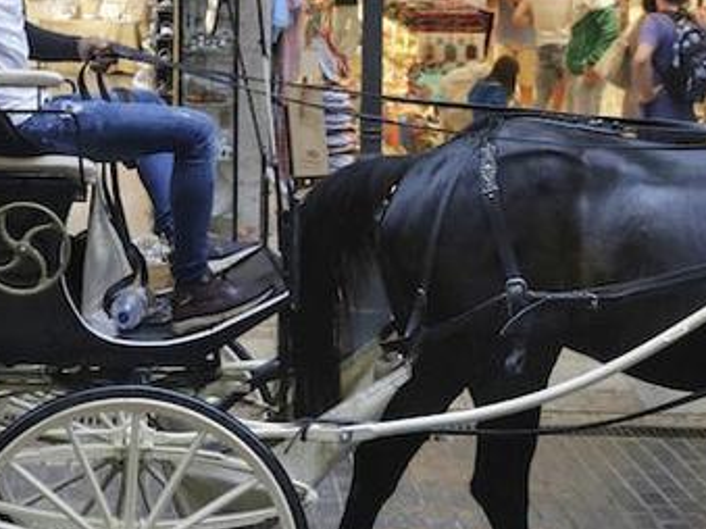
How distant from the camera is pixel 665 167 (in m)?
6.52

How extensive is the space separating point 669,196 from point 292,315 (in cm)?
119

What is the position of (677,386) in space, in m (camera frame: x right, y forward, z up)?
(1.01, 6.73, -0.38)

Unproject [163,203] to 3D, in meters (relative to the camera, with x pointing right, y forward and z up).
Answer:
(-0.59, 6.63, 0.19)

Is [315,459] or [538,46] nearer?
[315,459]

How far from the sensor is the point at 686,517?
8.47 meters

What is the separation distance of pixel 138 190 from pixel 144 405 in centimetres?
369

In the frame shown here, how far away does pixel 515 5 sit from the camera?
14.0m

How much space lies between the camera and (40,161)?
234 inches

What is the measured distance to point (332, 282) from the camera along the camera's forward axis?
667cm

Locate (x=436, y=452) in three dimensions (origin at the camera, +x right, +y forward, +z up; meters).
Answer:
(0.36, 9.40, -0.83)

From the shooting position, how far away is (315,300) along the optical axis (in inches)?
262

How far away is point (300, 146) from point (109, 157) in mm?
6251

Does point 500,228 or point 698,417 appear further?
point 698,417

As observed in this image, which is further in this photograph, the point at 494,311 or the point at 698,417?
the point at 698,417

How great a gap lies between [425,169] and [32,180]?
1258 millimetres

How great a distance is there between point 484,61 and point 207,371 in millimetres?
7999

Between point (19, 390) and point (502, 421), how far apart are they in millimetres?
1444

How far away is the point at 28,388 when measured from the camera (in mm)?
6259

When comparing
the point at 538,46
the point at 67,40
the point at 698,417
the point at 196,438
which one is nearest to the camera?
the point at 196,438

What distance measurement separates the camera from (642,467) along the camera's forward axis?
365 inches

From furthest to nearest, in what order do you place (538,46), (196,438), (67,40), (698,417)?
(538,46)
(698,417)
(67,40)
(196,438)

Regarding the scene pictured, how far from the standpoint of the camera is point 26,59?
6369 millimetres
